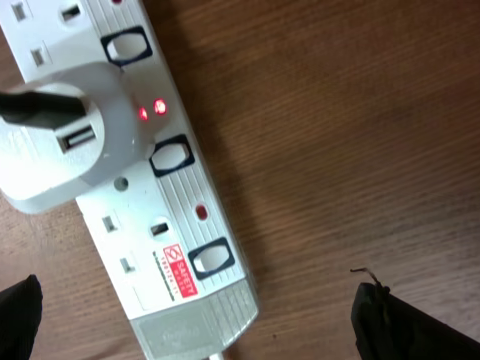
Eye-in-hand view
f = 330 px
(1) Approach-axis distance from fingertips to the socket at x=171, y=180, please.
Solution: 0.070 meters
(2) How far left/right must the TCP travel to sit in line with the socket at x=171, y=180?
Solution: 0.013 meters left
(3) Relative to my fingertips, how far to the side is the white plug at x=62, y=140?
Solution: 0.052 meters left
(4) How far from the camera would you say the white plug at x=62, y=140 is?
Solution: 0.123 meters
